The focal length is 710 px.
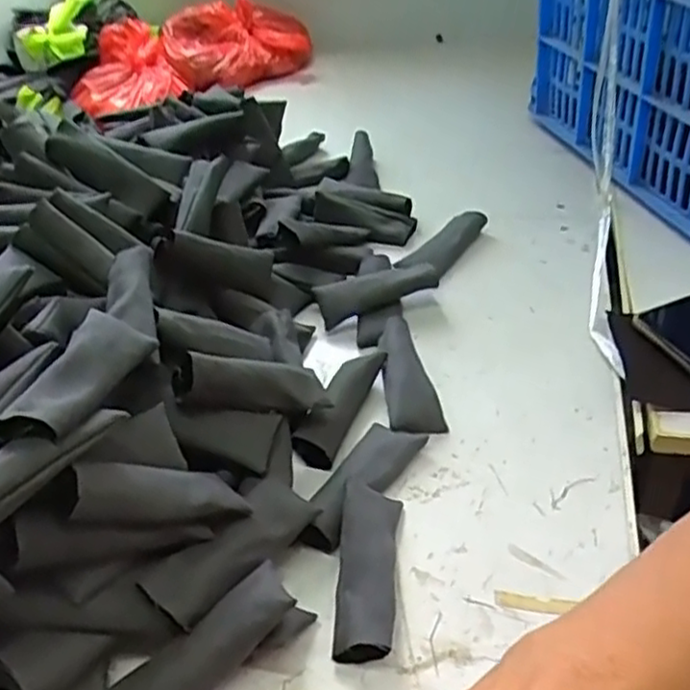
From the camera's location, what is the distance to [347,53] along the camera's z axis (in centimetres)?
123.5

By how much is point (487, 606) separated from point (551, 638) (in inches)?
7.74

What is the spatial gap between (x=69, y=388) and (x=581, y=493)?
0.318 m

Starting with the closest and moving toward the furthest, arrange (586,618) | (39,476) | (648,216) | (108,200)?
1. (586,618)
2. (39,476)
3. (108,200)
4. (648,216)

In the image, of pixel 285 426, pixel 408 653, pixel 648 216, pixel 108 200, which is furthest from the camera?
pixel 648 216

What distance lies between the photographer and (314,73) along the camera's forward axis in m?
1.123

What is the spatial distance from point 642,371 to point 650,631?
33.5 centimetres

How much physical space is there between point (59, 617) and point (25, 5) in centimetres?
102.6

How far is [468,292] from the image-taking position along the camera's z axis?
64.2 cm

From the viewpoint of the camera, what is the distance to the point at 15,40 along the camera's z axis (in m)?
1.061

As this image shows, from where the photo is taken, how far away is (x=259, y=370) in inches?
18.06

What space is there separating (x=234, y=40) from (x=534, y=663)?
3.560ft

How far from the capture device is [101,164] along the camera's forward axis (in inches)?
23.39

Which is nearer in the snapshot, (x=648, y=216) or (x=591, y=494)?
(x=591, y=494)

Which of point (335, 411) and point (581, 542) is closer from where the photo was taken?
point (581, 542)

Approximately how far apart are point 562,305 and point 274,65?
706mm

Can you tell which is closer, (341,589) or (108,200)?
(341,589)

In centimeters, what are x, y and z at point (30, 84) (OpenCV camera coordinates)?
(-45.5, -37.7, 102.9)

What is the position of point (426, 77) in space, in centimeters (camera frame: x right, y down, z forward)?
(11.8, -38.7, 102.9)

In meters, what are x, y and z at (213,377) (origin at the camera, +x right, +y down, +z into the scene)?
(-0.082, 0.020, 0.444)

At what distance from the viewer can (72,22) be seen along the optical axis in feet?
3.376

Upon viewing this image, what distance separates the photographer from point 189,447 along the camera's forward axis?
442 millimetres

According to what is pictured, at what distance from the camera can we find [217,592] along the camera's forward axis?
38.6 cm
